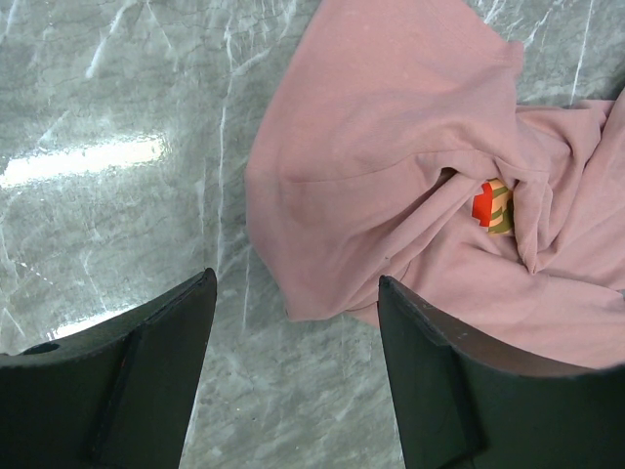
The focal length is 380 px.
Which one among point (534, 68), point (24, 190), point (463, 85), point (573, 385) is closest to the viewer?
point (573, 385)

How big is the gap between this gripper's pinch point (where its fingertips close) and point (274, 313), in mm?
131

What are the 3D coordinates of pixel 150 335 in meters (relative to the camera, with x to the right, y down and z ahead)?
(-0.038, 0.024, 0.091)

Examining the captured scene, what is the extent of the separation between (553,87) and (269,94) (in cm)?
25.0

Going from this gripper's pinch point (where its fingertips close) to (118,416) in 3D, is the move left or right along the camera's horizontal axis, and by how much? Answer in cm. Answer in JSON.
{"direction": "left", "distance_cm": 3.3}

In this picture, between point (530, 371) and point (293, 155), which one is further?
point (293, 155)

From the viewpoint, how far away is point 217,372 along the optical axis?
26.6 cm

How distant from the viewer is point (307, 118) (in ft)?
0.856

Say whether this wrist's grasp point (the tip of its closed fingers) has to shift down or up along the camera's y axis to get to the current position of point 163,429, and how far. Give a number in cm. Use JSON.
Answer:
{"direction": "down", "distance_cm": 3.3}

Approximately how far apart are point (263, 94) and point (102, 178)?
113mm

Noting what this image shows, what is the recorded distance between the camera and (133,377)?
83 mm

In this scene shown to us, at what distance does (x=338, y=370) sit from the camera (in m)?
0.296

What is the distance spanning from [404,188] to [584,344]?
262 mm

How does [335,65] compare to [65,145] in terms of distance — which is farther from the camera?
[335,65]

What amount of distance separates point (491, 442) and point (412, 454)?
1.80 inches

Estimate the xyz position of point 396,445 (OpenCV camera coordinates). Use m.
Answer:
(0.074, 0.178, 0.325)

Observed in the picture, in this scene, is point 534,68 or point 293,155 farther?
point 534,68

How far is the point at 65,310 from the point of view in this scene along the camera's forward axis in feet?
0.759

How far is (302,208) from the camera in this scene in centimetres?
25.2

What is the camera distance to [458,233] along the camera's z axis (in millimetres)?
282

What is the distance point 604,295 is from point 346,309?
27.2cm

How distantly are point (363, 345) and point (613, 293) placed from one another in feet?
0.832

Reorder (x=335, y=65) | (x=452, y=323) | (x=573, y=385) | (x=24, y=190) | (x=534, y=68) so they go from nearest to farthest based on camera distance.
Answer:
(x=573, y=385)
(x=452, y=323)
(x=24, y=190)
(x=335, y=65)
(x=534, y=68)

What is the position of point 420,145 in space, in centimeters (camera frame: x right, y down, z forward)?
(7.0, -5.9, 24.5)

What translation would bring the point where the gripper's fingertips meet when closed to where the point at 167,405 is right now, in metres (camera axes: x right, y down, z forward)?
(-0.033, 0.028, -0.047)

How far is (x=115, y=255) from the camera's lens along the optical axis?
236 mm

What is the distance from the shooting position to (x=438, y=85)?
286 mm
